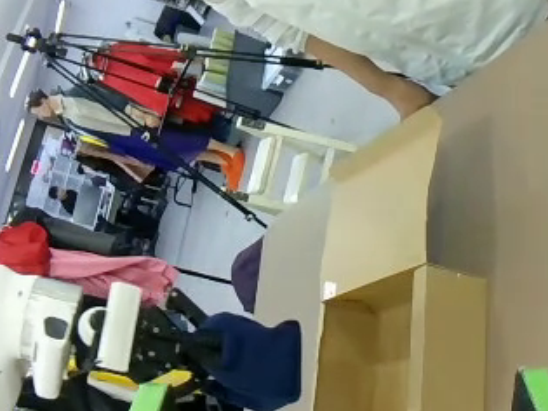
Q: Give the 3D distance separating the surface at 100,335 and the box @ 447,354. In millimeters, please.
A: 348
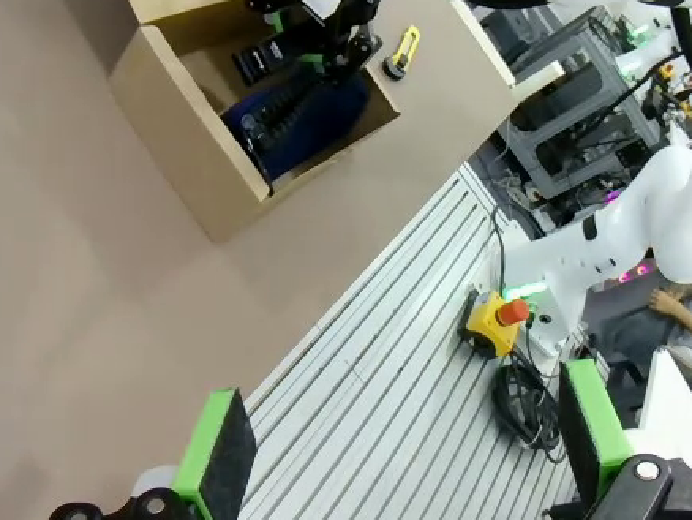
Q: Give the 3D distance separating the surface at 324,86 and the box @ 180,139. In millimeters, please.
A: 146
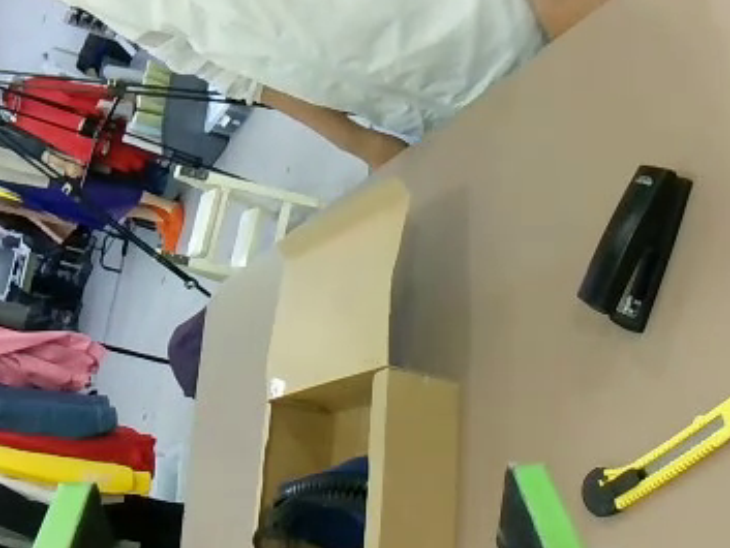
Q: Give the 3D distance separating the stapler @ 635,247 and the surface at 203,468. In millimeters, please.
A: 872
